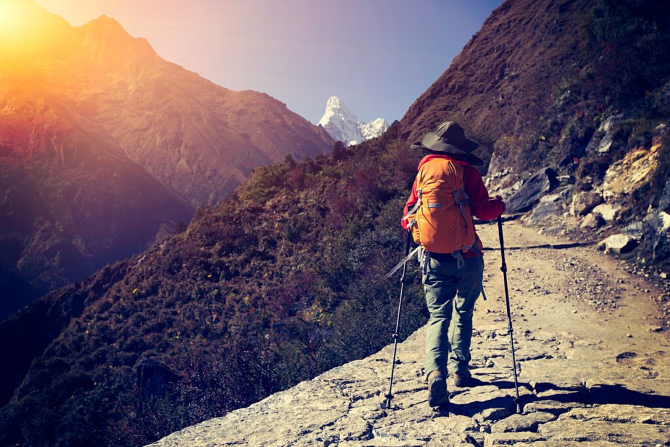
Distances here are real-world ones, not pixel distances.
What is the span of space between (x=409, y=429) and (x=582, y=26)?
20058mm

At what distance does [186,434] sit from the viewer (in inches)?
145

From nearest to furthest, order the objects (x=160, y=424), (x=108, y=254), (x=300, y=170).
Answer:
(x=160, y=424), (x=300, y=170), (x=108, y=254)

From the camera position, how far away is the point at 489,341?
4.69 metres

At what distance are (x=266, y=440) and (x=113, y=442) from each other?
330 centimetres

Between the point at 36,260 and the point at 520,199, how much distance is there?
5459 centimetres

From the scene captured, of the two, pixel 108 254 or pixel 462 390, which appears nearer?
pixel 462 390

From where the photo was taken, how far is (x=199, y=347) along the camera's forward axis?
859cm

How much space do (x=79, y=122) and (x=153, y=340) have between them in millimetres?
75371

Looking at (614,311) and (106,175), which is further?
(106,175)

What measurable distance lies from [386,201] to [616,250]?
636cm

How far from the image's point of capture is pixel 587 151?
11.3m

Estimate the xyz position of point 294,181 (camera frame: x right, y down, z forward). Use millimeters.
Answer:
(-1800, -1873, 17109)

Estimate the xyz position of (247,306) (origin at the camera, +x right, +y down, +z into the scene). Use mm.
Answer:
(-2340, 2226, 10250)

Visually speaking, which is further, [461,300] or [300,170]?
[300,170]

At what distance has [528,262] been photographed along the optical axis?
7859 mm

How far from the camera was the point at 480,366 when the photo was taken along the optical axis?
13.2 ft

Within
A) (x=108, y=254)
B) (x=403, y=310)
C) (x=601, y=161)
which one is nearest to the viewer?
(x=403, y=310)

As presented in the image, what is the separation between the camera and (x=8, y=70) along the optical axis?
69.1 m

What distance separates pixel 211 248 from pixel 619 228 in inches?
485

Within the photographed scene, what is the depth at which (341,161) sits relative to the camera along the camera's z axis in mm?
18266

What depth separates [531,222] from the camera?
10.7m

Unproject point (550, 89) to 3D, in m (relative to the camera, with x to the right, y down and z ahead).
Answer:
(9.51, -5.89, 16.88)
